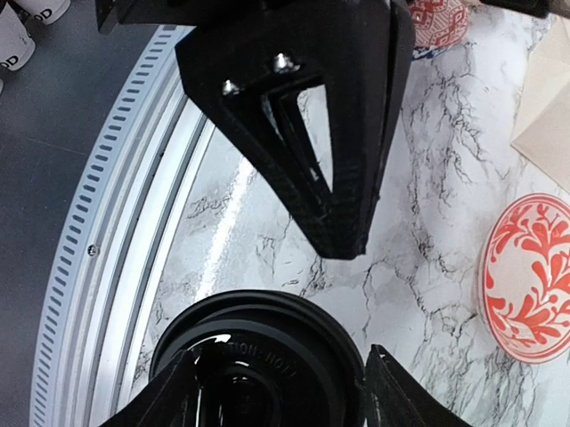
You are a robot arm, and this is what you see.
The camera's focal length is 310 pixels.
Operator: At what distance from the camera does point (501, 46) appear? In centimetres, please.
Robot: around 24.8 centimetres
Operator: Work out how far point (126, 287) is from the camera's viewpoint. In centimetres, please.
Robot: around 23.4 centimetres
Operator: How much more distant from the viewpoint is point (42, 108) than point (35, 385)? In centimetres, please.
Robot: around 7.5 centimetres
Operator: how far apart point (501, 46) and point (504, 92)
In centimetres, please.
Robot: around 7.1 centimetres
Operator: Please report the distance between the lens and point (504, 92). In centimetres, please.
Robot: around 23.6 centimetres
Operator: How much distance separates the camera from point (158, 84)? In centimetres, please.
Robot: around 27.7 centimetres
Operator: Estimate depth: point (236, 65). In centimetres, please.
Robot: around 7.6 centimetres
